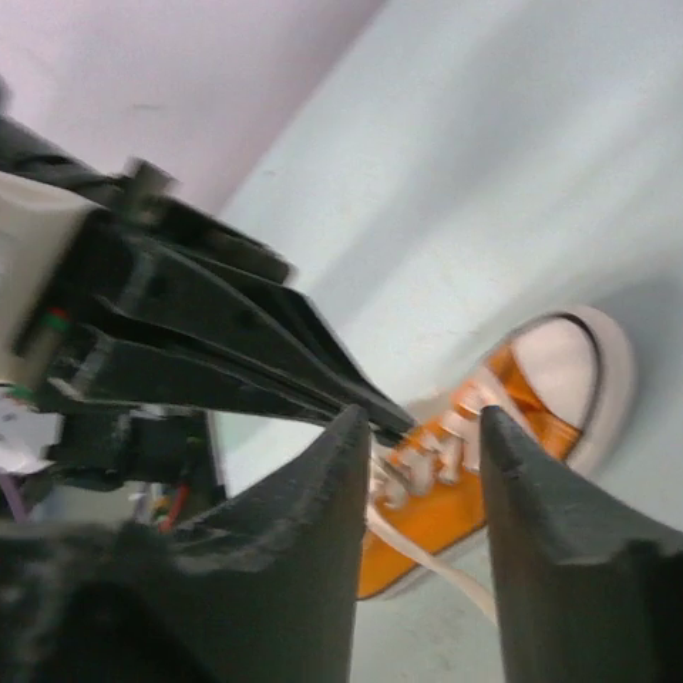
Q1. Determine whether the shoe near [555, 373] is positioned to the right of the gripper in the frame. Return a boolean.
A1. true

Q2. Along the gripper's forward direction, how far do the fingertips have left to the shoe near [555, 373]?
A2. approx. 10.7 cm

